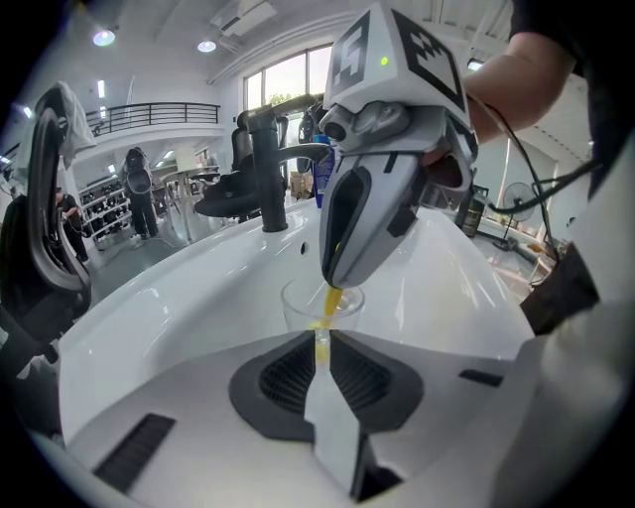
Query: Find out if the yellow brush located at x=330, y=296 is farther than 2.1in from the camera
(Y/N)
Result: Y
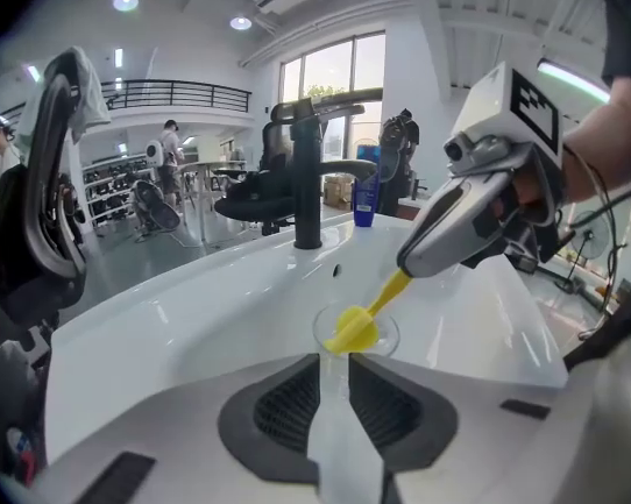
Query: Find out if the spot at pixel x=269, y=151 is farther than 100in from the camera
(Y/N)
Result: N
